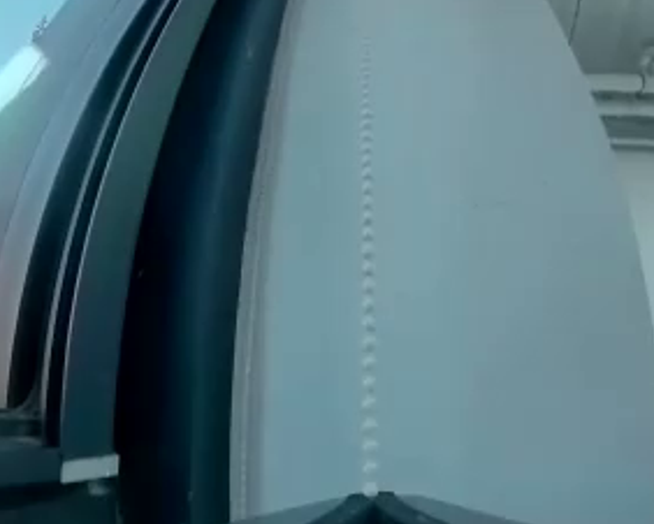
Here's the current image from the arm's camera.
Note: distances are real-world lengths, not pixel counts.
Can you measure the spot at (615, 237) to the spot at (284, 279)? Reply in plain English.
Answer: The 3D distance between the spot at (615, 237) and the spot at (284, 279) comes to 0.183 meters.
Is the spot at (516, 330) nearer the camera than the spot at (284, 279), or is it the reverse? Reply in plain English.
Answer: Of the spot at (516, 330) and the spot at (284, 279), nearest the camera position is the spot at (516, 330).
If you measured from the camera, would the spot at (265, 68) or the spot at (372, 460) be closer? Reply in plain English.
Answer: Looking at the spot at (265, 68) and the spot at (372, 460), the camera sits closer to the spot at (372, 460).
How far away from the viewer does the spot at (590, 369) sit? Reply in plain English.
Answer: The spot at (590, 369) appears at a camera distance of 0.131 meters.
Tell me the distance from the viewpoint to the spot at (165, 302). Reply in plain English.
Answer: The distance between the lens and the spot at (165, 302) is 0.182 meters.
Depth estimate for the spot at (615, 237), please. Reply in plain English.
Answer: From the viewpoint of this photo, the spot at (615, 237) is 0.148 meters away.
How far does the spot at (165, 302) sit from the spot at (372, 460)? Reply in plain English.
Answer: The direct distance between the spot at (372, 460) and the spot at (165, 302) works out to 0.136 meters.
